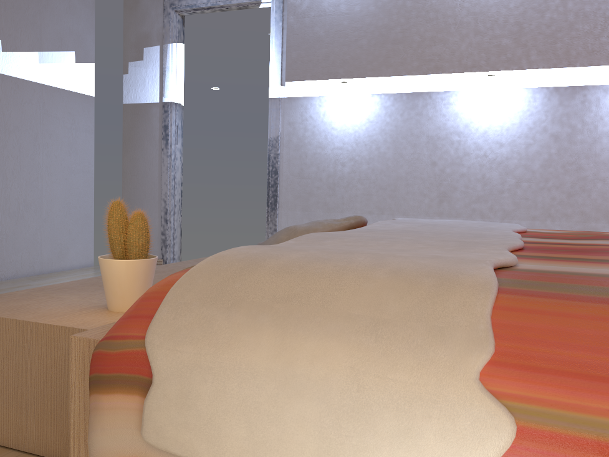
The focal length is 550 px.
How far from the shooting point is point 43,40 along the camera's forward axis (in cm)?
377

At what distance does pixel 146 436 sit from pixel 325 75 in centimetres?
321

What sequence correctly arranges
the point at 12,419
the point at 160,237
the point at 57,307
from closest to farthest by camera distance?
the point at 12,419 → the point at 57,307 → the point at 160,237

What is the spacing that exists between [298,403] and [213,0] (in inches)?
160

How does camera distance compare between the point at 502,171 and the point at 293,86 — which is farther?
the point at 293,86

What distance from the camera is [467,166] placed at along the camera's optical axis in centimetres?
360

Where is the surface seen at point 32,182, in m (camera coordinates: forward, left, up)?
(3.74, 1.84, 0.31)

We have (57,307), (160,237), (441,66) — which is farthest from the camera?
(160,237)

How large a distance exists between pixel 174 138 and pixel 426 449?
13.4 feet

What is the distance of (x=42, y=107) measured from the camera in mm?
3793

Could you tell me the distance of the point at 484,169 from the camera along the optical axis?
3.57 metres

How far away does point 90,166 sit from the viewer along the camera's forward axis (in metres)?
4.24

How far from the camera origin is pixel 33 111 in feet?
12.2

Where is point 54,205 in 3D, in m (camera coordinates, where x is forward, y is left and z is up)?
(3.93, 1.78, 0.16)

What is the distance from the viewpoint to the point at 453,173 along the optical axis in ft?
11.9

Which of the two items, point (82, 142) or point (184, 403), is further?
point (82, 142)

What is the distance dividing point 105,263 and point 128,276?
6 centimetres

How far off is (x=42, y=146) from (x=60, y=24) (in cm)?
88

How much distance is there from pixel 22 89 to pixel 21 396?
2967mm

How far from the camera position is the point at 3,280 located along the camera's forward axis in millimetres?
3566

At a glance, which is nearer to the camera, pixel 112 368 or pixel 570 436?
pixel 570 436

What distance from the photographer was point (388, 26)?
3.53 metres

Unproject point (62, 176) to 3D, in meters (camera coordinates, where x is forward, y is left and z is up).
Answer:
(3.99, 1.74, 0.37)
